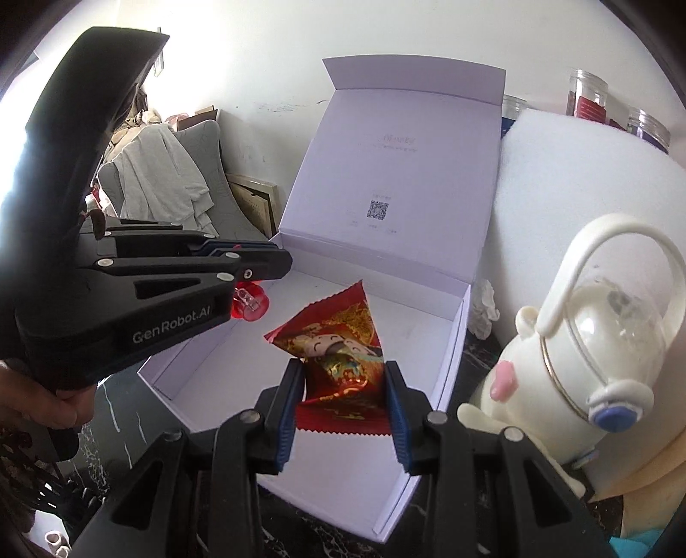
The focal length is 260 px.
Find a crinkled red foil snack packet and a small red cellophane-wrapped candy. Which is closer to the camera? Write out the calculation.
Crinkled red foil snack packet: at (341, 344), depth ≈ 11.1 cm
Small red cellophane-wrapped candy: at (250, 304), depth ≈ 14.1 cm
Compare the depths: 11.1 < 14.1
Answer: crinkled red foil snack packet
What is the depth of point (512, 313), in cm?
21.4
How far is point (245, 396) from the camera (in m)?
0.218
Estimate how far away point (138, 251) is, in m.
0.104
